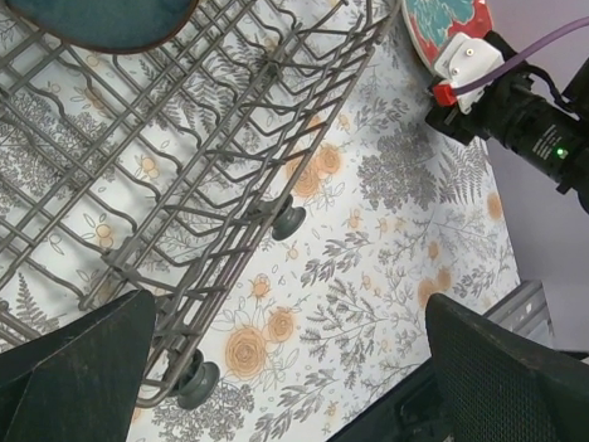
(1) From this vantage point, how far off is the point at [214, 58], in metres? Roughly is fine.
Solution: 0.41 m
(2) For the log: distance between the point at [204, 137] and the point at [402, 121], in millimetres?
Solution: 275 mm
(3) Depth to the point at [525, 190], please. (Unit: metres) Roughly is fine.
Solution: 0.73 m
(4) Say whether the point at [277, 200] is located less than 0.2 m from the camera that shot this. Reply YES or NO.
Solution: NO
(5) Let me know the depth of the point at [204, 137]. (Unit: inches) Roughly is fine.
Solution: 16 in
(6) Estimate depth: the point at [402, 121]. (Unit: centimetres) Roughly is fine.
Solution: 58 cm
